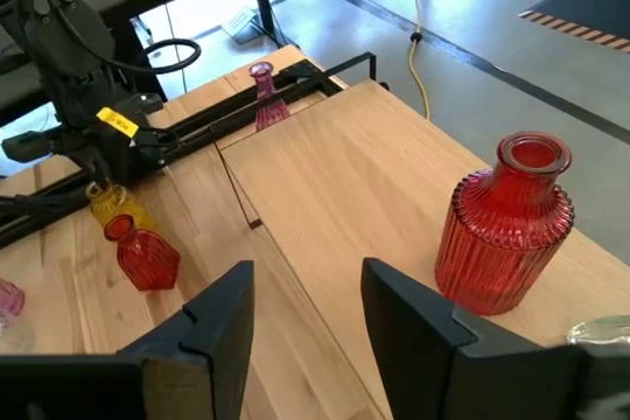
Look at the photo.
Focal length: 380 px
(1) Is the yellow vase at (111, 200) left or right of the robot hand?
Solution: Left
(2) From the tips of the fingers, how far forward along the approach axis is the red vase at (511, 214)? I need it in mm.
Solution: 85 millimeters
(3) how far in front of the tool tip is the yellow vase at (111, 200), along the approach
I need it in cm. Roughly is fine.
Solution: 36 centimeters
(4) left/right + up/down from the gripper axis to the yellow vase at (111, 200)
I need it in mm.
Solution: Left by 219 millimeters / down by 102 millimeters
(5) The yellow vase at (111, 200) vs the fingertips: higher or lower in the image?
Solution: Higher
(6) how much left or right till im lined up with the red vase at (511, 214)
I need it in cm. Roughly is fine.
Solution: Right by 11 centimeters
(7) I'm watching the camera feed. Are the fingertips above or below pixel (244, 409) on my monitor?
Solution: Above
